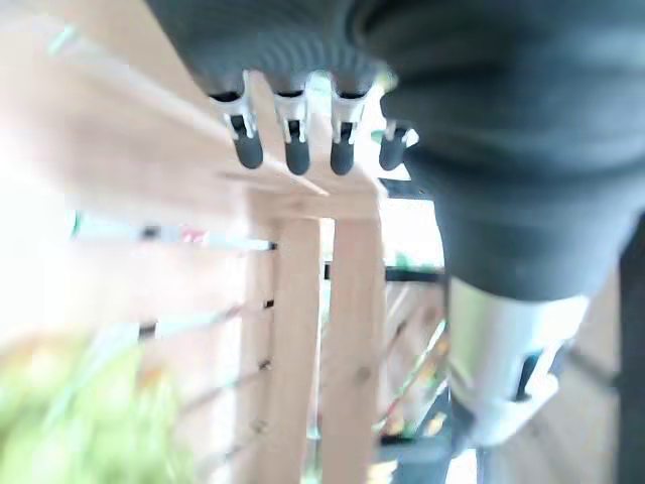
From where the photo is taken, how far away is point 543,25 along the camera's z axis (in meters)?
0.043

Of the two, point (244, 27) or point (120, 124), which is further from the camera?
point (120, 124)

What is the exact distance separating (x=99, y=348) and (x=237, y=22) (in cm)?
21.1

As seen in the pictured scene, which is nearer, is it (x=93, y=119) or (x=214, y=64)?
(x=214, y=64)

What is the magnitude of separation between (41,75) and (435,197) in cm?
17.7

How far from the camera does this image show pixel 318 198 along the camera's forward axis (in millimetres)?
373

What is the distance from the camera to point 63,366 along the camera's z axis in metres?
0.182

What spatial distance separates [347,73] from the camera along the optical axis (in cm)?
7.8

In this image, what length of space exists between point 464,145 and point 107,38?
6.40 inches

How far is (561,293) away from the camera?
7.9cm

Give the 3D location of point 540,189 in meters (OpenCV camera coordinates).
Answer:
(0.041, -0.014, 0.062)

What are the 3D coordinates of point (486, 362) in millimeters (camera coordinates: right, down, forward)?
(51, 33, 103)

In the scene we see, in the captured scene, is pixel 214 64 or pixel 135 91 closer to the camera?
pixel 214 64

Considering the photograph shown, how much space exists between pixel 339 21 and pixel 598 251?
0.244ft

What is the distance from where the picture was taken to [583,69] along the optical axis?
47 mm

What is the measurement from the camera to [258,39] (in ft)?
0.234

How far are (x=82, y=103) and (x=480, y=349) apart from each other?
0.709 feet

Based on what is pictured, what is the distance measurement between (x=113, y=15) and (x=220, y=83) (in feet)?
0.275

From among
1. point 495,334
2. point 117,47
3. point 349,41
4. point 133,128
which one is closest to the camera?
point 349,41

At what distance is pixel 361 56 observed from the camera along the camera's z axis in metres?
0.065

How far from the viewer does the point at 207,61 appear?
0.079 m

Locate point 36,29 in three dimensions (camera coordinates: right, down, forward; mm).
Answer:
(-116, -91, 122)

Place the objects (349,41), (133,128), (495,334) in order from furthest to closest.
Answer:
(133,128)
(495,334)
(349,41)
